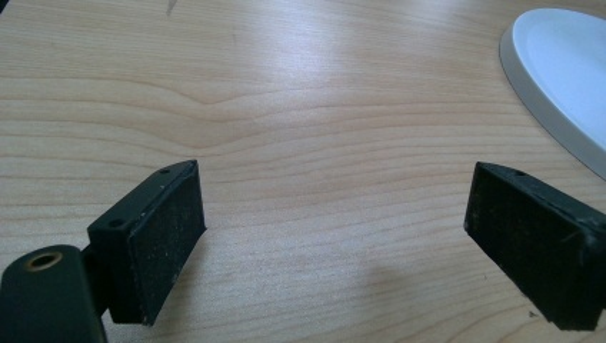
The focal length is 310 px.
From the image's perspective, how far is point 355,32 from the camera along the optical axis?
0.195m

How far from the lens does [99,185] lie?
0.108 meters

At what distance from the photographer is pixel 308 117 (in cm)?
14.6

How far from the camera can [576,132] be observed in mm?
169

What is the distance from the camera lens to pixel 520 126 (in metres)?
0.177

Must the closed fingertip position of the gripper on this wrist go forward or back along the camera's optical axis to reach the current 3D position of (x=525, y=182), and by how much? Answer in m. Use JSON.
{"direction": "back", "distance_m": 0.038}

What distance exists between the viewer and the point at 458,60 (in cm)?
20.3

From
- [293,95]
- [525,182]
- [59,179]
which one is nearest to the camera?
[525,182]

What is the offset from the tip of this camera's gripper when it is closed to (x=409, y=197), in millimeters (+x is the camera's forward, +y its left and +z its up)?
(18, -36, -4)

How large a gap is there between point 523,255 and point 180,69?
14.9 cm

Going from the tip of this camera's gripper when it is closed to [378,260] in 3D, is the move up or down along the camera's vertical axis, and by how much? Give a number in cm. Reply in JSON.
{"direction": "down", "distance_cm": 2.5}

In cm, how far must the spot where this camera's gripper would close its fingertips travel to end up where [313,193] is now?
1.1

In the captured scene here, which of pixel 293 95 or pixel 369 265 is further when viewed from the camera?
pixel 293 95

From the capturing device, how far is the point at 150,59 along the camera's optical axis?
146 millimetres

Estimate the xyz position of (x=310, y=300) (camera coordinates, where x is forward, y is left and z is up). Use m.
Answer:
(0.100, -0.002, -0.042)

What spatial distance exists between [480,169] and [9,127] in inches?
6.26

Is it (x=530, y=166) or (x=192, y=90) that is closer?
(x=192, y=90)

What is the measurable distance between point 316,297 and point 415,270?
39 mm

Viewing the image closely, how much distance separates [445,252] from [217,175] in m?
0.093

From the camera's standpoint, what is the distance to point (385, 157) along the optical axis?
142mm

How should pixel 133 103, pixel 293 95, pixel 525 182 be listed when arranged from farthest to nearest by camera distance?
pixel 293 95
pixel 133 103
pixel 525 182

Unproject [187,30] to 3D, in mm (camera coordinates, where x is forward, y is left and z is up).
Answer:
(163, 61, 74)

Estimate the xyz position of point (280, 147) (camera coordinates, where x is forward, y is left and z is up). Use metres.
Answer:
(0.132, 0.010, 0.010)

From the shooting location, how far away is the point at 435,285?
0.369 ft

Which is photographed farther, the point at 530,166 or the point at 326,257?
the point at 530,166

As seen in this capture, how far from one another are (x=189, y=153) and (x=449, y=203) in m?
0.111

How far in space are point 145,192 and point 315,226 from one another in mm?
61
